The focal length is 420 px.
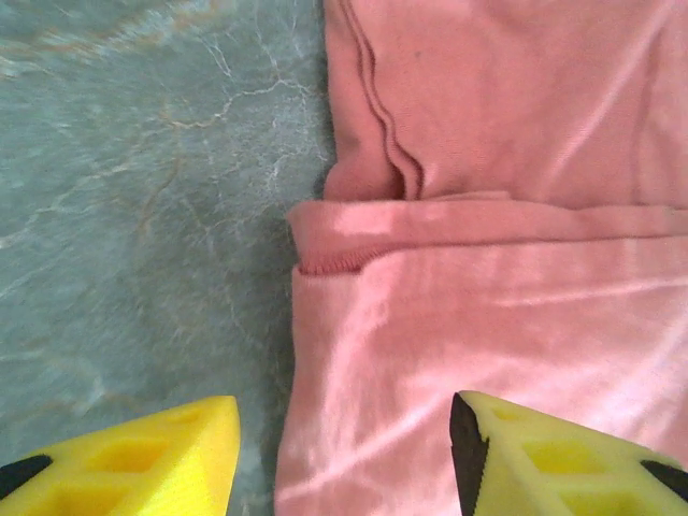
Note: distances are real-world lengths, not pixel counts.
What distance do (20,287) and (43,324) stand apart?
1.2cm

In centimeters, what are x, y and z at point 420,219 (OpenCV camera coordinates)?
(2.6, -1.3, 13.6)

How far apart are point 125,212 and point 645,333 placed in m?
0.197

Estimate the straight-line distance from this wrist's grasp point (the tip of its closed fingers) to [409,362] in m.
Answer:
0.047

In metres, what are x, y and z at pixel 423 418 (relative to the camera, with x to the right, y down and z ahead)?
(0.029, 0.055, 0.145)

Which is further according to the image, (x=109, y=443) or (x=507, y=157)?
(x=507, y=157)

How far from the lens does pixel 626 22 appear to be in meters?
0.174

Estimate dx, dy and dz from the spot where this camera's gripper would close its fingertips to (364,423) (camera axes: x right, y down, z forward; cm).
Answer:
(0.7, 1.8, 4.1)

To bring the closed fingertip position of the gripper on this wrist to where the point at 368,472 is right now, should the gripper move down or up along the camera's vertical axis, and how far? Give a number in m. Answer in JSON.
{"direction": "down", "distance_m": 0.038}

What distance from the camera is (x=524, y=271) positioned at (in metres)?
0.146

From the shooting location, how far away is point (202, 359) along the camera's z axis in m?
0.142

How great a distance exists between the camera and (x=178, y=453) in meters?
0.067

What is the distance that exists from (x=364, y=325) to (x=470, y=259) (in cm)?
4.2

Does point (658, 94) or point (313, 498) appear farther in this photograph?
point (658, 94)

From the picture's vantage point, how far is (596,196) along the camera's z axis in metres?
0.176

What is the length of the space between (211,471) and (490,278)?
104 mm

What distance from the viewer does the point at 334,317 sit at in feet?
0.405

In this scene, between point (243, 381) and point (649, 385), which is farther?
point (649, 385)

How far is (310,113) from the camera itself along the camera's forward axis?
145 millimetres

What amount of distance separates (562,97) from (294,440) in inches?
6.44

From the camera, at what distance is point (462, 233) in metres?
0.142

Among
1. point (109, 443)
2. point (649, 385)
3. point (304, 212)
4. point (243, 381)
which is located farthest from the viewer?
point (649, 385)

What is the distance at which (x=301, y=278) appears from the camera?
12.2cm

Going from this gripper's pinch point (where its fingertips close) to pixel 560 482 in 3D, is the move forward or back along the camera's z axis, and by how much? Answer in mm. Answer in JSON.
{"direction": "back", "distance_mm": 36}

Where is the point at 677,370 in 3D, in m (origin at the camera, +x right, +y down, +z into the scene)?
(0.161, 0.053, 0.200)

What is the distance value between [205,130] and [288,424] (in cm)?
9.7

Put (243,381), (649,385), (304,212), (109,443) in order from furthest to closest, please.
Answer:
(649,385) → (243,381) → (304,212) → (109,443)
